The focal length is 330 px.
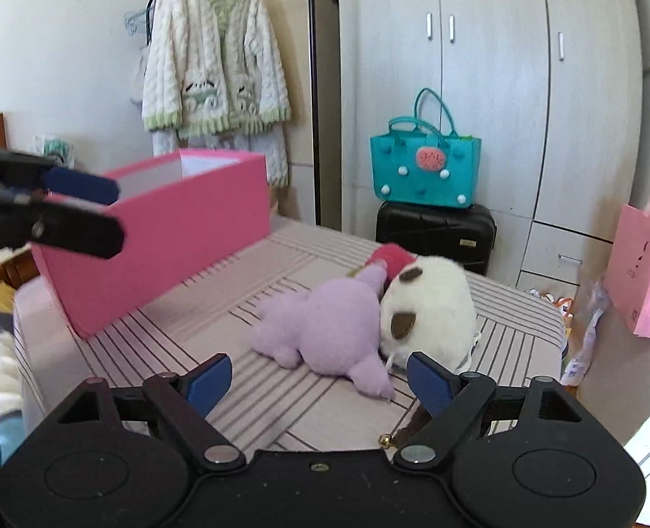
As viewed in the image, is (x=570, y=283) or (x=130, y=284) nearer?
(x=130, y=284)

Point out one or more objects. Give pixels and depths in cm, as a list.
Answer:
- teal bag (422, 171): 88.2 cm
- cardigan (213, 73): 95.0 cm
- purple plush (324, 327): 21.9 cm
- black suitcase (435, 233): 89.0 cm
- open pink box (168, 238): 31.0 cm

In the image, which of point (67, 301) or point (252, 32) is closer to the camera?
point (67, 301)

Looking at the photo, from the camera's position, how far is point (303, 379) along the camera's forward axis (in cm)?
22.3

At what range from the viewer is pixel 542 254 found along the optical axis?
95.8 cm

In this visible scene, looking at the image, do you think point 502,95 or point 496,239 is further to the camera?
point 496,239

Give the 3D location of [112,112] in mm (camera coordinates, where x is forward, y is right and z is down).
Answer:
(1231, -1002, -741)

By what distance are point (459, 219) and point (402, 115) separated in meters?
0.40

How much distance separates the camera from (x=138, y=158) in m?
1.43

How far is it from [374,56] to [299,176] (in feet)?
2.06

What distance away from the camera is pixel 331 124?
132.5 cm

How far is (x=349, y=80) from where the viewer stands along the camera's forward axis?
40.22 inches

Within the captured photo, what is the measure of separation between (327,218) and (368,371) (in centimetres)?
124.2

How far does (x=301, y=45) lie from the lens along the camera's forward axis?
1124 mm

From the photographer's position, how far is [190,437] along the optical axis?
58 millimetres

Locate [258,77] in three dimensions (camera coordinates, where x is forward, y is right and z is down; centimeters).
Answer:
(110.1, -24.8, -71.1)

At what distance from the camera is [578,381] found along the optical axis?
0.87 meters

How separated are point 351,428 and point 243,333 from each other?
12.6cm
